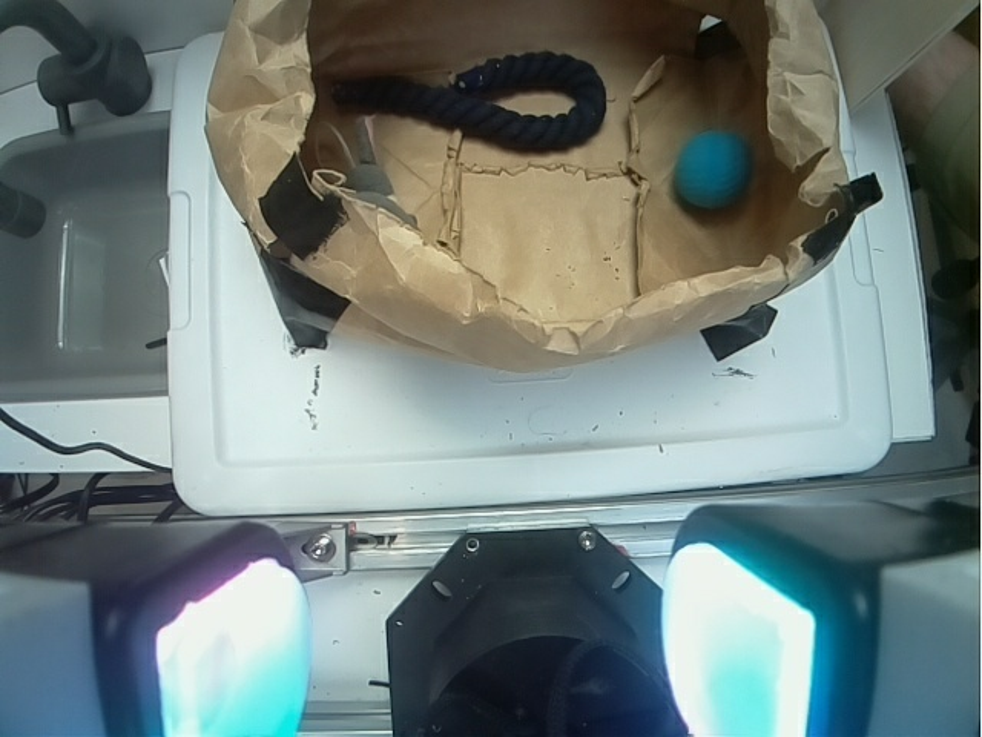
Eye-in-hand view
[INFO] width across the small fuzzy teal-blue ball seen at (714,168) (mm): 37
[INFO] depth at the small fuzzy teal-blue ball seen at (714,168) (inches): 9.8
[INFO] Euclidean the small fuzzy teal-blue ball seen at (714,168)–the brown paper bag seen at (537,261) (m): 0.101
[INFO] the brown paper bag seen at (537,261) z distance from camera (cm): 28.7
